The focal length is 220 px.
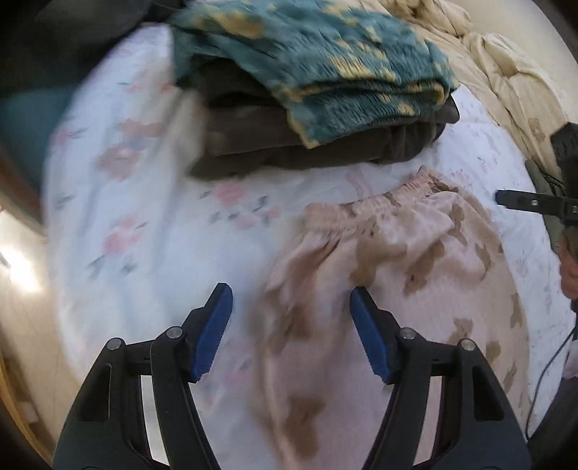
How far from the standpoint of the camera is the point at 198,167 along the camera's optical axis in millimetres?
130

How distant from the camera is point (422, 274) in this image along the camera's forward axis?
0.121 metres

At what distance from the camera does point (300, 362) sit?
0.100m

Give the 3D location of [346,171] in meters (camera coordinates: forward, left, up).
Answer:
(0.156, -0.042, 0.045)

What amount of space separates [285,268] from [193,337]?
0.057 metres

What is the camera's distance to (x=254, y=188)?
0.136m

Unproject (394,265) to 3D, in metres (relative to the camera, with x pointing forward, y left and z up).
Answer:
(0.117, -0.060, -0.018)

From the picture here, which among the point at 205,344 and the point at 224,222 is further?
the point at 224,222

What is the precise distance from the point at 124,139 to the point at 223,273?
12.7 centimetres

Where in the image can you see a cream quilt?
(506, 72)

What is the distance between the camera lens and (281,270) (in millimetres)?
111

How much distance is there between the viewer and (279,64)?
0.084 meters

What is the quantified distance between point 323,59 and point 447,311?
168mm

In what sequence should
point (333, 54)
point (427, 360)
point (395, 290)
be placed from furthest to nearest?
point (395, 290) > point (333, 54) > point (427, 360)

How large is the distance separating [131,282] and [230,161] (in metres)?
0.097

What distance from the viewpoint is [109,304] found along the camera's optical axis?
90 millimetres

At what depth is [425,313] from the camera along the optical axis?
4.52 inches

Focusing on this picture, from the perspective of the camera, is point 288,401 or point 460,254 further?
point 460,254
